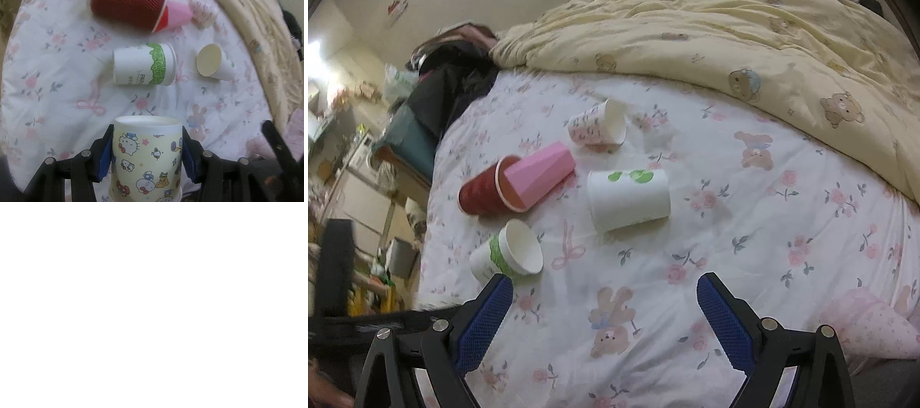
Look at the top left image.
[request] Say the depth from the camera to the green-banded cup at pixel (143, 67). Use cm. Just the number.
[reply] 17.0
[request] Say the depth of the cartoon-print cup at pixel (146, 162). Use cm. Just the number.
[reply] 7.4
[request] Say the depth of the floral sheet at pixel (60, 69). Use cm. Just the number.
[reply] 17.7
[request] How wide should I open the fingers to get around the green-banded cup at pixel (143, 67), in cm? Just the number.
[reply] 5.8
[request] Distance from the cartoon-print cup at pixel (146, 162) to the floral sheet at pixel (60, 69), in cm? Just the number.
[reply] 19.3
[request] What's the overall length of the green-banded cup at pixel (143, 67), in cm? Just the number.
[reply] 8.6
